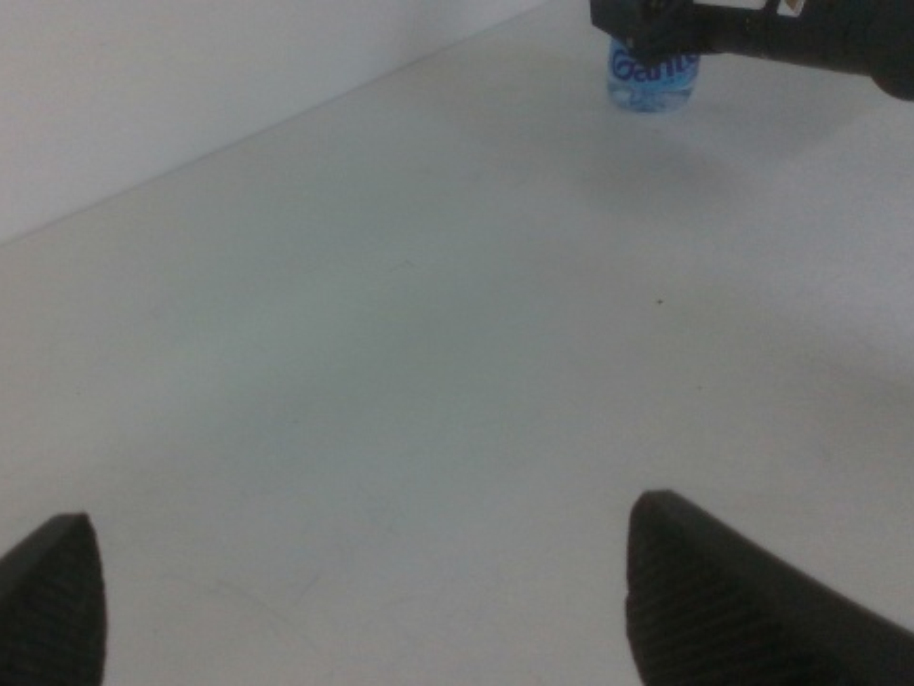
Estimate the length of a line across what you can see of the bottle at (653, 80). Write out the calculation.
Actual size: about 6.1 cm
Edges: (607, 72), (691, 88)
Size in the image = sqrt((691 - 607)^2 + (88 - 72)^2) = 86 px
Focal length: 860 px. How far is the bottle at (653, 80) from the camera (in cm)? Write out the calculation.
Depth = focal length * actual size / size in the image = 860 * 6.1 / 86 = 61.0 cm
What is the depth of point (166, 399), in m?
0.506
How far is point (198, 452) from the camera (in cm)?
47.1
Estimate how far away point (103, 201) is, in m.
0.666
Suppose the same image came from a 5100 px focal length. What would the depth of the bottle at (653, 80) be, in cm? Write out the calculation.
Depth = focal length * actual size / size in the image = 5100 * 6.1 / 86 = 361.7 cm
